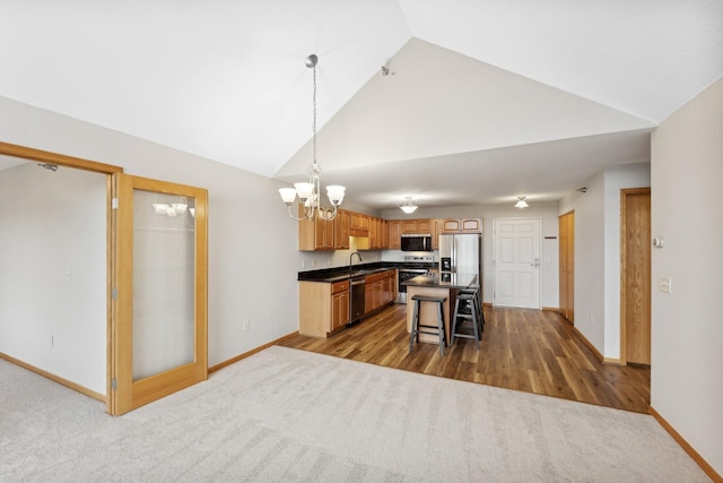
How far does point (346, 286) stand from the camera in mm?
4945

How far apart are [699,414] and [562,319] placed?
4.04 metres

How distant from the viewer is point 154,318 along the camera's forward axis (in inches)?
111

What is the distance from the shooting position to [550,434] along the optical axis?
2.18 m

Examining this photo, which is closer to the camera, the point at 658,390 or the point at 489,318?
the point at 658,390

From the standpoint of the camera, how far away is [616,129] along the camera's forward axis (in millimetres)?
2410

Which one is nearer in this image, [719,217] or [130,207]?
[719,217]

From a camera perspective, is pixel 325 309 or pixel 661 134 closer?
pixel 661 134

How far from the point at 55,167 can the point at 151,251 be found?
1417 mm

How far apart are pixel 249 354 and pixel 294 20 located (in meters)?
3.67

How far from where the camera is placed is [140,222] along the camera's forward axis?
2.71m

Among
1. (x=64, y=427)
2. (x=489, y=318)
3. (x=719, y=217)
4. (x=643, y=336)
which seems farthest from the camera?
(x=489, y=318)

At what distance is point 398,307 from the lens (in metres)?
6.75

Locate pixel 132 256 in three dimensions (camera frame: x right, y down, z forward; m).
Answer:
(-2.01, 0.13, 2.55)

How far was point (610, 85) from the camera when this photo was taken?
7.28 ft

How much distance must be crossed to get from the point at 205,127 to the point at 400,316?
4606mm

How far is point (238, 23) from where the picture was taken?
224 centimetres

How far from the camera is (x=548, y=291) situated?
20.7 feet

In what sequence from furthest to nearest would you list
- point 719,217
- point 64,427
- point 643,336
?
point 643,336
point 64,427
point 719,217

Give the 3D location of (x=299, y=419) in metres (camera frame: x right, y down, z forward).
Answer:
(-0.51, 1.46, 2.40)

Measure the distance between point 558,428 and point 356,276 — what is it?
3.52 meters

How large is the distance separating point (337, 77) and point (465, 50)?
4.19 feet

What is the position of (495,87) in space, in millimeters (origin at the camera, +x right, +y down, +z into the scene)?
(1263, -1449, 2742)
